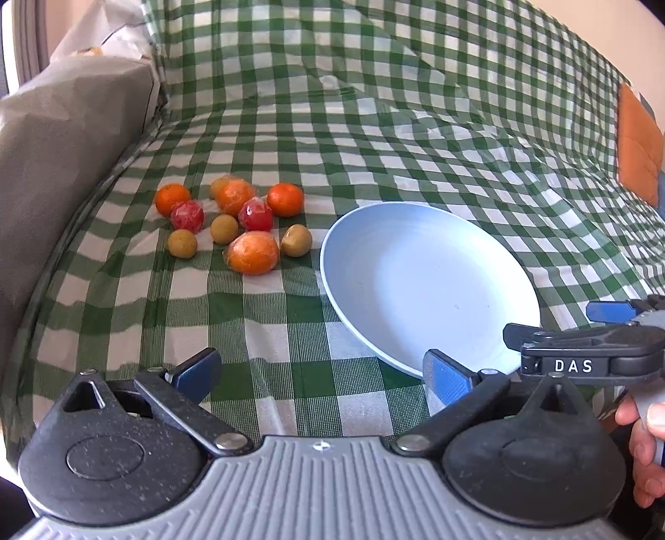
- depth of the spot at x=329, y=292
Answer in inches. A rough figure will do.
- 8 in
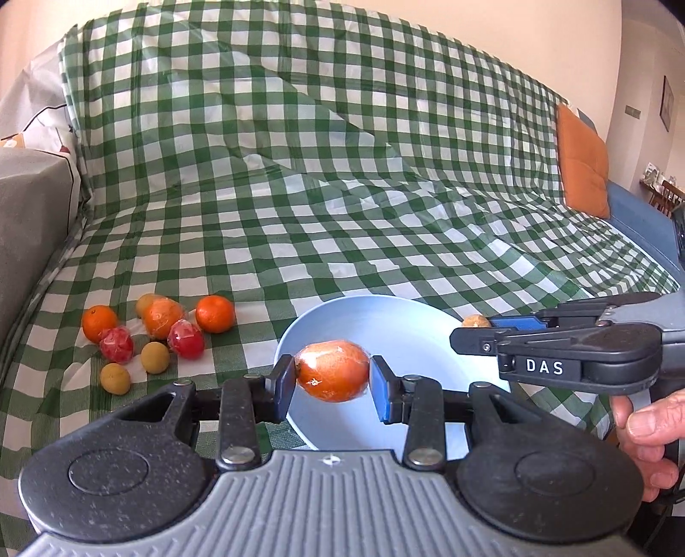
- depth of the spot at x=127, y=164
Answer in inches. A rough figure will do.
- 18 in
